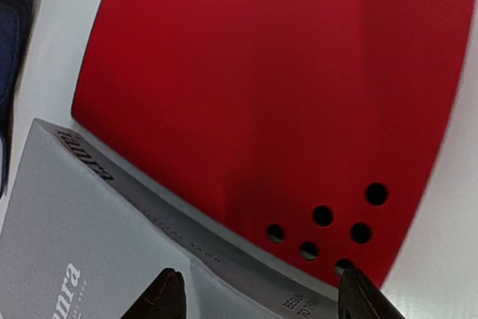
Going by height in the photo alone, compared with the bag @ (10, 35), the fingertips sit lower.
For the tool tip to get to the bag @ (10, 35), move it 28.8 centimetres left, 6.8 centimetres up and 20.9 centimetres forward.
